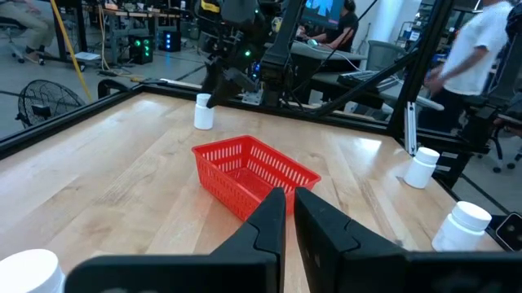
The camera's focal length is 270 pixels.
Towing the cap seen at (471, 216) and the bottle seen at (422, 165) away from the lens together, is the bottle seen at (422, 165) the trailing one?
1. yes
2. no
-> 2. no
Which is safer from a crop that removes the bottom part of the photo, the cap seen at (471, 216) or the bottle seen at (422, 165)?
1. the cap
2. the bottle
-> 2. the bottle
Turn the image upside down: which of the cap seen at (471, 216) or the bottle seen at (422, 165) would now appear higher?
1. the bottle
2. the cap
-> 2. the cap
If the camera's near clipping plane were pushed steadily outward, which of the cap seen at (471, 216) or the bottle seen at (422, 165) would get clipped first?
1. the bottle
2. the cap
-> 2. the cap
